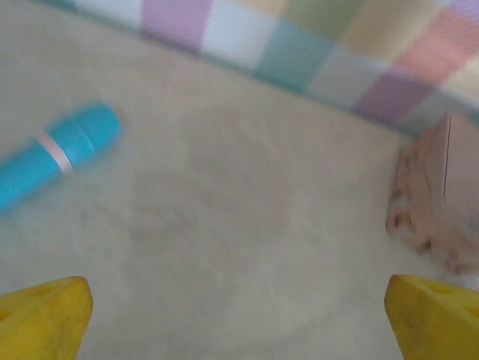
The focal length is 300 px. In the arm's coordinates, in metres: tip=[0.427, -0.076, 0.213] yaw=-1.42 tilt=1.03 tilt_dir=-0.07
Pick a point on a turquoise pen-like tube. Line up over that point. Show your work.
Turquoise pen-like tube: at (57, 150)
Spot straight below the gripper: (160, 332)
Error right in the image ≈ -0.110 m
Error up in the image ≈ 0.136 m
Image right, in the arm's axes = (cos(yaw), sin(yaw)) = (cos(-1.42), sin(-1.42)) = (0.150, -0.989)
Image up, in the arm's axes = (-sin(yaw), cos(yaw)) = (0.989, 0.150)
Move = error right * image right + error up * image up = -0.110 * (0.150, -0.989) + 0.136 * (0.989, 0.150) = (0.118, 0.129) m
Target = tip + move = (0.427, -0.076) + (0.118, 0.129) = (0.545, 0.053) m
Distance to move = sqrt(0.118^2 + 0.129^2) = 0.175 m
Lined up before the move (within 0.02 m)? 0.175 >= 0.02, so no
